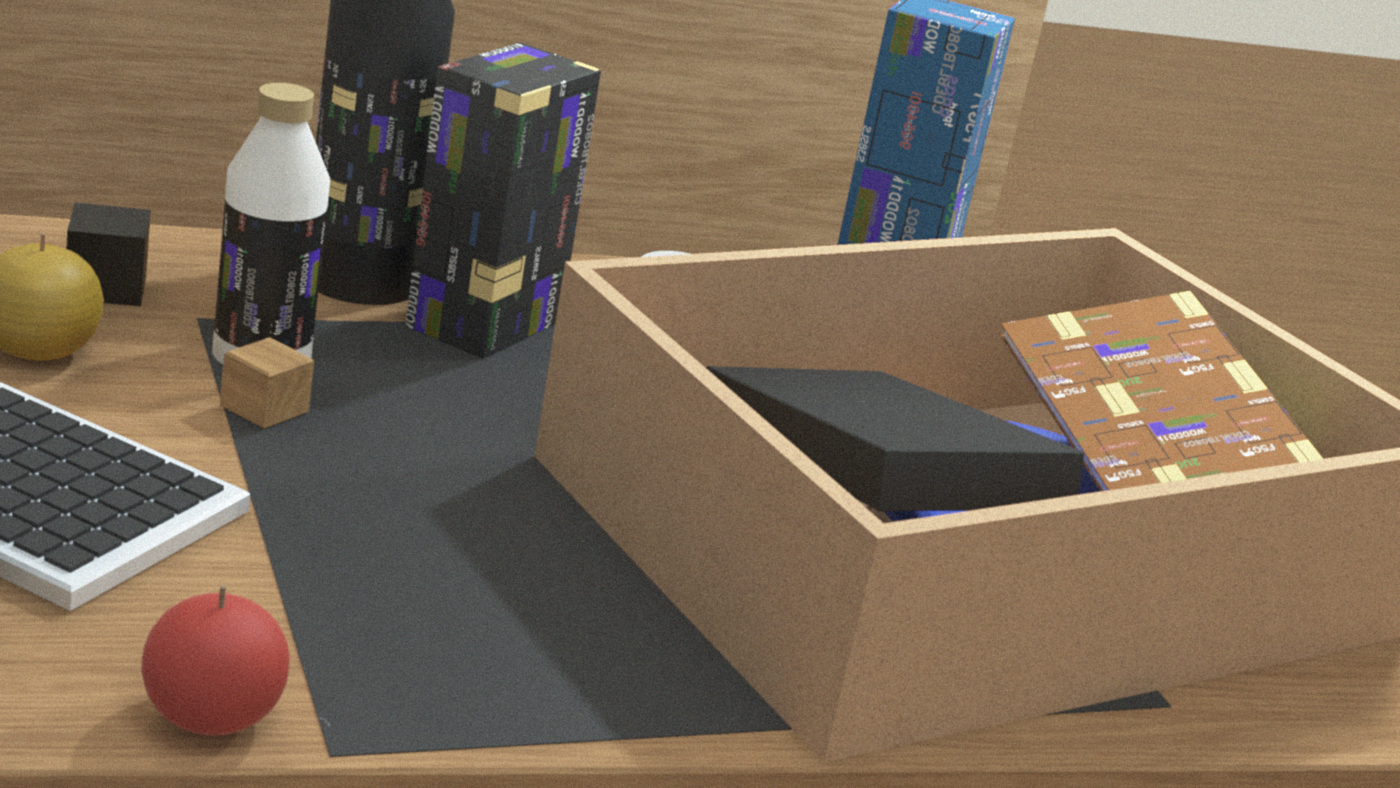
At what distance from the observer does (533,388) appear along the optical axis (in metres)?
1.281

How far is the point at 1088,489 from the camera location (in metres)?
1.212

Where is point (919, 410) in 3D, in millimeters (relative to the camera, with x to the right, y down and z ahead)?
(114, 9, 1101)

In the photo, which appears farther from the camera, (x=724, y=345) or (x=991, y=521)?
(x=724, y=345)

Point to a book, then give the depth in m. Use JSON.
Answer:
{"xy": [1153, 393], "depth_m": 1.177}

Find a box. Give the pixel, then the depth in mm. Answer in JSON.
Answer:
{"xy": [500, 196], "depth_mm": 1261}

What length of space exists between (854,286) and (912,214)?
20.9 cm

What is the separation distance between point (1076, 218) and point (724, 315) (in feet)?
11.575

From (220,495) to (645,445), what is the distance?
21.7cm

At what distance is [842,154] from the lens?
5.735 feet

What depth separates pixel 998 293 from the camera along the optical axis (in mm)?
1318

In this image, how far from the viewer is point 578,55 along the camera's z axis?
1654mm

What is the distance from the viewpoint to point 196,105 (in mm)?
1600

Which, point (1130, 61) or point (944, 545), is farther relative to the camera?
point (1130, 61)

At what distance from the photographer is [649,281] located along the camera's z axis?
1.174m

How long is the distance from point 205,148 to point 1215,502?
88.5 centimetres

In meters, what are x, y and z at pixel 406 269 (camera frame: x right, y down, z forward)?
(-0.187, -0.079, 1.353)

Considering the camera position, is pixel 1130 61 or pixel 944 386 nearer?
pixel 944 386

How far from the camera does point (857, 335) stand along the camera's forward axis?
1273mm
